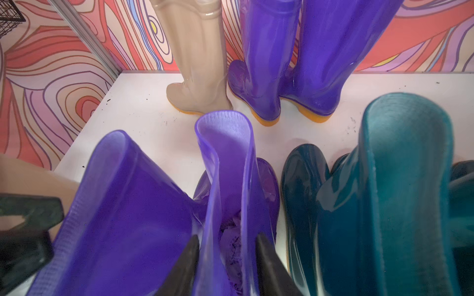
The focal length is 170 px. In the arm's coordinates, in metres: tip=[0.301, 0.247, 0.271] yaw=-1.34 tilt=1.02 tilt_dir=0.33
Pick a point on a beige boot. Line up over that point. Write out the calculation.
Beige boot: pixel (190, 19)
Where the gripper would land: (251, 253)
Gap right in the image ≈ -0.068 m
Gap up in the image ≈ 0.306 m
Image right, in the arm's axes = (cos(yaw), sin(yaw)) = (cos(-1.34), sin(-1.34)) = (0.229, -0.973)
Image up, in the arm's axes = (-sin(yaw), cos(yaw)) = (0.973, 0.229)
Move = gap right · image right + gap up · image up = -0.068 · (0.229, -0.973) + 0.306 · (0.973, 0.229) = (0.282, 0.136) m
New position = tip + move = (0.301, 0.247) + (0.282, 0.136) = (0.583, 0.383) m
Length of the move = √(0.282² + 0.136²) = 0.313 m
Already lined up (within 0.02 m)? 0.313 ≥ 0.02, so no
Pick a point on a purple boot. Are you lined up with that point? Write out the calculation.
Purple boot: pixel (343, 26)
Where the gripper would land: (251, 253)
Gap right in the image ≈ 0.174 m
Gap up in the image ≈ 0.284 m
Image right, in the arm's axes = (cos(yaw), sin(yaw)) = (cos(-1.34), sin(-1.34)) = (0.229, -0.973)
Image up, in the arm's axes = (-sin(yaw), cos(yaw)) = (0.973, 0.229)
Move = gap right · image right + gap up · image up = 0.174 · (0.229, -0.973) + 0.284 · (0.973, 0.229) = (0.316, -0.104) m
New position = tip + move = (0.301, 0.247) + (0.316, -0.104) = (0.617, 0.143) m
Length of the move = √(0.316² + (-0.104)²) = 0.333 m
Lined up (within 0.02 m)? 0.333 ≥ 0.02, so no
